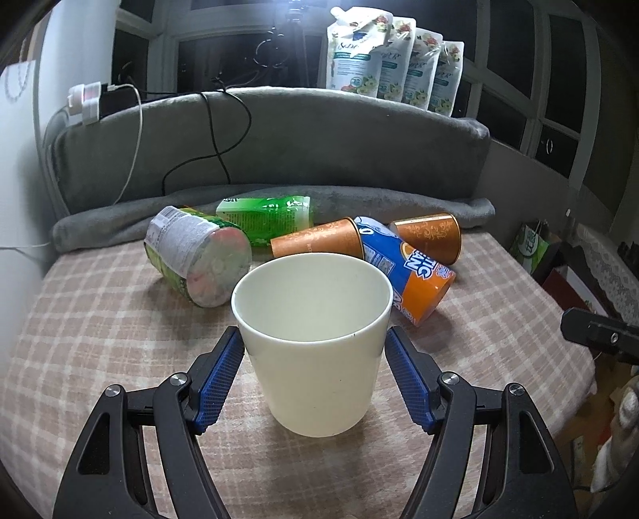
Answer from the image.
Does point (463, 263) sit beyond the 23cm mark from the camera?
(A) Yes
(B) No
A
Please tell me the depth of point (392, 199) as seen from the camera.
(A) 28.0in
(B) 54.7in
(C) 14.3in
C
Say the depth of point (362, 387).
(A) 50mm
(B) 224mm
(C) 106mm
C
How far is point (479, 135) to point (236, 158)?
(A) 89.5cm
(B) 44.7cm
B
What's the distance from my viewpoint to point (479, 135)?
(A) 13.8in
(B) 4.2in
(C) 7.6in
A
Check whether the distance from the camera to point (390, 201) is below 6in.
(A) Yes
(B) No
B
